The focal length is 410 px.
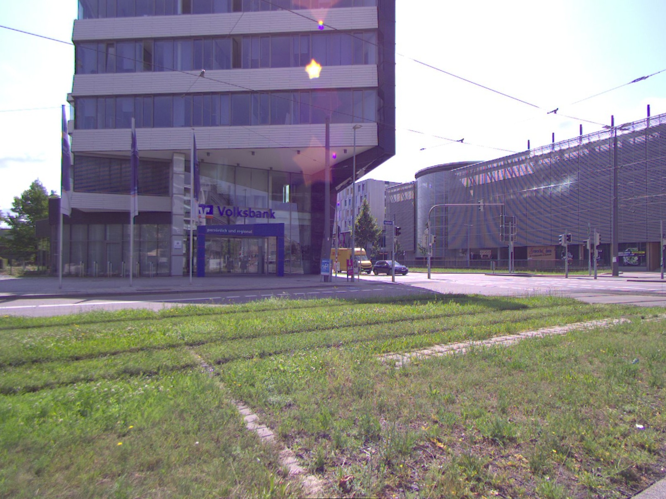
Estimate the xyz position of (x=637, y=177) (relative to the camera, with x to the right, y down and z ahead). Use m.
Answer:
(54.62, -12.39, 72.24)

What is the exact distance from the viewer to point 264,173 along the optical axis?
33692mm

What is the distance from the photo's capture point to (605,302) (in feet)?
39.2

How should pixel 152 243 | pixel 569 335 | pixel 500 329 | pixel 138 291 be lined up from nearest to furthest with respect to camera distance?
pixel 569 335
pixel 500 329
pixel 138 291
pixel 152 243

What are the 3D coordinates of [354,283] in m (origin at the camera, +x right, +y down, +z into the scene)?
(1.08, 1.65, 20.72)

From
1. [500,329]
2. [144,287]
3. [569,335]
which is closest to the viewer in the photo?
[569,335]

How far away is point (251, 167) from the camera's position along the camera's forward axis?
3342cm

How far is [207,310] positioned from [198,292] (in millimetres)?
5728

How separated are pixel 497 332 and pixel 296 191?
32.4 meters

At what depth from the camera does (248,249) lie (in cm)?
3720

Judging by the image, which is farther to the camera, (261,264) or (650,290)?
(261,264)

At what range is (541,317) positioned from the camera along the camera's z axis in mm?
8895

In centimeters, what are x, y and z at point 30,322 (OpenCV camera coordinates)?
(-618, 142, 851)

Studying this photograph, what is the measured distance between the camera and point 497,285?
20894mm

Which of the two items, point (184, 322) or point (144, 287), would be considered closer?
point (184, 322)

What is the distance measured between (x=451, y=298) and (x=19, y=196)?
76.8m

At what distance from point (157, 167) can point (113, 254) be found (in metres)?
7.20

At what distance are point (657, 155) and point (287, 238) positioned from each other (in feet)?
228

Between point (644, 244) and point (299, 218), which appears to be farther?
point (644, 244)

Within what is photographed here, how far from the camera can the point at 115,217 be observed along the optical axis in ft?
100

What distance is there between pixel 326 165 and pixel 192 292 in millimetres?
10733

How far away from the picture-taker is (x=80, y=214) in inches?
1213

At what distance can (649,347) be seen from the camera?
6055mm
